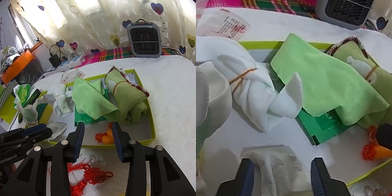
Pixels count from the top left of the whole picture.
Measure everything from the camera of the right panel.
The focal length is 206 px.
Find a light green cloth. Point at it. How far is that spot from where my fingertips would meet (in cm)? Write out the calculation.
Where the fingertips would meet: at (280, 164), depth ≈ 13.1 cm
Light green cloth: at (325, 81), depth ≈ 17.9 cm
Forward = object depth − fingertip depth = 17.9 − 13.1 = 4.8 cm
Right of the fingertips ≈ 4.0 cm
Down from the fingertips ≈ -6.1 cm
Distance = √(forward² + right² + down²) = √(4.8² + 4.0² + (-6.1)²) = 8.7 cm
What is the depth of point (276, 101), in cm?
15.6
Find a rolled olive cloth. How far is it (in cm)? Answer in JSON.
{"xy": [377, 81], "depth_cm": 20.2}
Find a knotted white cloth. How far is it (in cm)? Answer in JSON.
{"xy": [248, 81], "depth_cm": 15.2}
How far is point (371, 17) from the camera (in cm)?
53.0
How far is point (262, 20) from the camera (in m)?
0.303
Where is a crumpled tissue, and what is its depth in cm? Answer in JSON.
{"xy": [281, 170], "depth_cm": 12.5}
